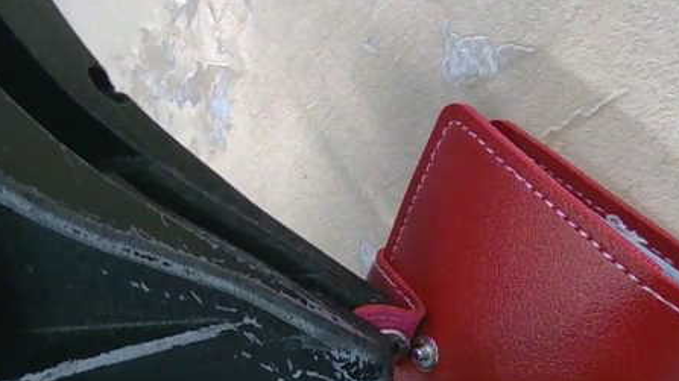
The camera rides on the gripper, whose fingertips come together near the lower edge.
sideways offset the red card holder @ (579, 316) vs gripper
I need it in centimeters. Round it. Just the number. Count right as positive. 3
